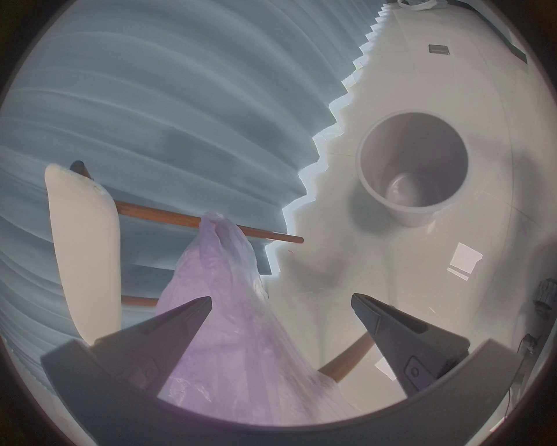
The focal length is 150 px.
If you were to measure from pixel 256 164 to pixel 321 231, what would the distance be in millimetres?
336

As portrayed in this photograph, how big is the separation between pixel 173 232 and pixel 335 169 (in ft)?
2.175

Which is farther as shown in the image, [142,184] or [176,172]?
[176,172]

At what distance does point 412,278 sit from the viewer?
0.307 meters

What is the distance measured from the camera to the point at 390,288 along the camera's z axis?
345mm

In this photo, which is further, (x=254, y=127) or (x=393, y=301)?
(x=254, y=127)

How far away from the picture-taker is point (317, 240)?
0.568m

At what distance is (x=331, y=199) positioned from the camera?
1.857ft

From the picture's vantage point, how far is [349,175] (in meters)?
0.534

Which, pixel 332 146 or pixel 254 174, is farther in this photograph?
pixel 332 146

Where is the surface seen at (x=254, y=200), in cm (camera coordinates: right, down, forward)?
(-9.3, -8.8, 57.8)

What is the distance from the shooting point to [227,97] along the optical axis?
33.1 cm

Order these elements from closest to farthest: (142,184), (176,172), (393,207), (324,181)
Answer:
1. (393,207)
2. (142,184)
3. (176,172)
4. (324,181)

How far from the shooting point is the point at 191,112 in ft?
1.123

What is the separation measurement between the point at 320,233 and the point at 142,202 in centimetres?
57.6

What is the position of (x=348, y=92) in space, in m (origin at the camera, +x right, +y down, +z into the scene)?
(0.377, -0.700, 0.599)

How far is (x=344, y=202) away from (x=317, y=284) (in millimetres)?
316

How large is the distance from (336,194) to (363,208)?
0.126 metres

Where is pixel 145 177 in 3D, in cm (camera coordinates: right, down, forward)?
(-35.4, -12.0, 30.9)

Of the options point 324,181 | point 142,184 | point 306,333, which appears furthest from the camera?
point 324,181

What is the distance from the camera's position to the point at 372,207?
0.441m

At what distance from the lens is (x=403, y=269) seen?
334mm

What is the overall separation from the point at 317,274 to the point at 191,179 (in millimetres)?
537
